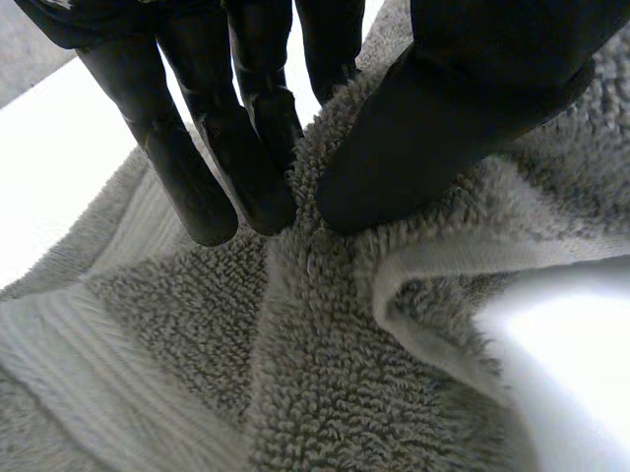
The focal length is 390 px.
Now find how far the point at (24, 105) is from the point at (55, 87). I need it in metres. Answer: My estimate is 0.042 metres.
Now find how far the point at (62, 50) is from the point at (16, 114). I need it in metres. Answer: My estimate is 0.119 metres.
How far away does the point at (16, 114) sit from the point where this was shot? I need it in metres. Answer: Depth: 0.451 metres.
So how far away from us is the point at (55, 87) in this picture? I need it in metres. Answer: 0.464 metres.
